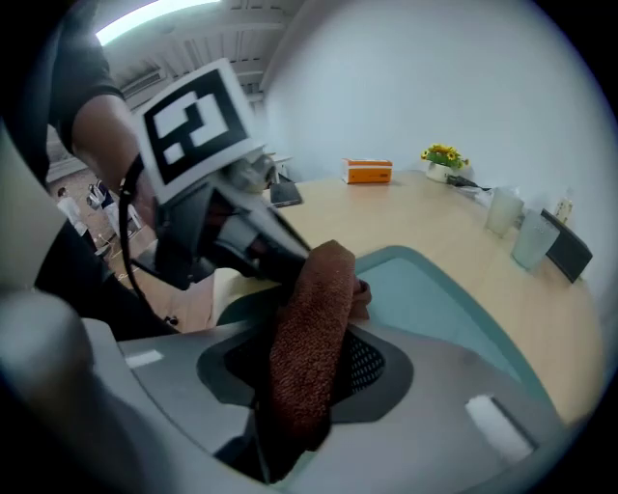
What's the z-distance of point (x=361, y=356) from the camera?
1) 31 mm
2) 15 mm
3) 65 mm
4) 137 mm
3

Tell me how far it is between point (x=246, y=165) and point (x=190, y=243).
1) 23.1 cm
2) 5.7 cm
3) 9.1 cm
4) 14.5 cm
2

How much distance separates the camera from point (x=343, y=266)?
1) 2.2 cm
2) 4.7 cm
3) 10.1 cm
3

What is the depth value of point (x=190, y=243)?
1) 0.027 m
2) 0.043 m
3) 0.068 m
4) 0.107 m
3

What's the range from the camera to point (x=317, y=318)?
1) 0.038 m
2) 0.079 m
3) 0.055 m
2

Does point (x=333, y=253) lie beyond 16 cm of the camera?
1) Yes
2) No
2

